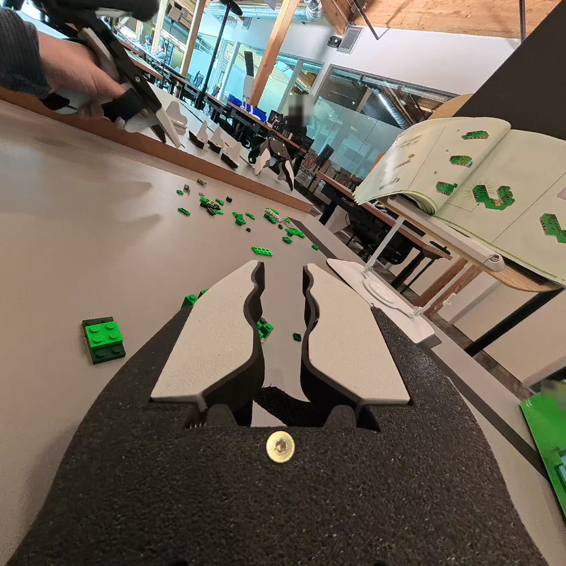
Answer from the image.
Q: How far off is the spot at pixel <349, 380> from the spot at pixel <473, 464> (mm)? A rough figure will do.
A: 29 millimetres
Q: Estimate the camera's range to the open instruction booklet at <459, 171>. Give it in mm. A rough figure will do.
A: 365 millimetres
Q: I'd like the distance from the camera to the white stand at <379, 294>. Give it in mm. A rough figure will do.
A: 468 millimetres
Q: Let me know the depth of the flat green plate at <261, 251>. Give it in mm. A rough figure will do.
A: 364 millimetres
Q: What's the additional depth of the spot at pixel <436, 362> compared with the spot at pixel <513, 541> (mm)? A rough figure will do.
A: 335 millimetres
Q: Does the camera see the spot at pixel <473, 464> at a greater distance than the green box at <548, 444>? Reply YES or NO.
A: NO
